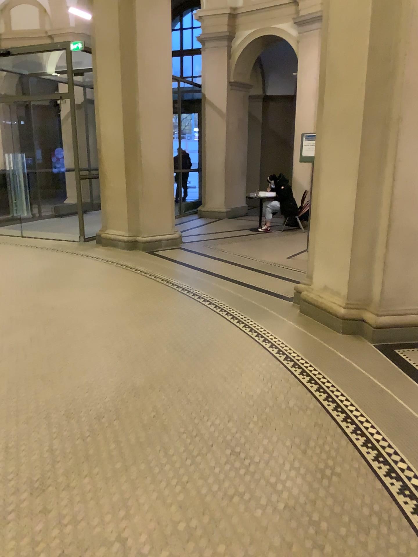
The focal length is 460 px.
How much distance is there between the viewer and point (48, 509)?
202 centimetres

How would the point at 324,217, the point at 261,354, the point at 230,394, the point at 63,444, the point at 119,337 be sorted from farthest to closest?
the point at 324,217, the point at 119,337, the point at 261,354, the point at 230,394, the point at 63,444

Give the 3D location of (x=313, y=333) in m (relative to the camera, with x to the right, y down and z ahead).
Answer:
(0.92, 0.53, 4.03)

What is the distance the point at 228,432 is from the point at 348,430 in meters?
0.67

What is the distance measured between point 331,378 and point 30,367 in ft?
7.05

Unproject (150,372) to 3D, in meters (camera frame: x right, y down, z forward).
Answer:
(-0.42, 0.72, 3.32)

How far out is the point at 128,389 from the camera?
10.1 feet

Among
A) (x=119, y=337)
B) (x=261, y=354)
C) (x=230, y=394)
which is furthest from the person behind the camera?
(x=119, y=337)

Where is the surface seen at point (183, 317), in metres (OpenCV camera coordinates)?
(-0.24, 0.43, 4.38)

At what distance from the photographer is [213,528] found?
1.92 metres

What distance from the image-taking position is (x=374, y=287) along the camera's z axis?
3.87 meters

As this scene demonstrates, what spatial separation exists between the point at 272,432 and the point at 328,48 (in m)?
3.23

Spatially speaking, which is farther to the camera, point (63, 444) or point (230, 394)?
point (230, 394)

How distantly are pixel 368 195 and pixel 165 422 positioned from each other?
243 centimetres

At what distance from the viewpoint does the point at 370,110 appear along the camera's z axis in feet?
11.9

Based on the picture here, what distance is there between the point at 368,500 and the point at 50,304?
3.56 m

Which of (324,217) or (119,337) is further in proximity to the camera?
(324,217)

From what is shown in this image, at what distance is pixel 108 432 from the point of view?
8.46 feet

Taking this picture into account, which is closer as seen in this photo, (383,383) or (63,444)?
(63,444)

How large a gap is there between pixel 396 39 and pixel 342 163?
99 centimetres

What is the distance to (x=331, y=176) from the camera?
13.7 ft

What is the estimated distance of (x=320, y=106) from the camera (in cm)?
432

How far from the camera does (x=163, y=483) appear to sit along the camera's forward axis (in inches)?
86.1
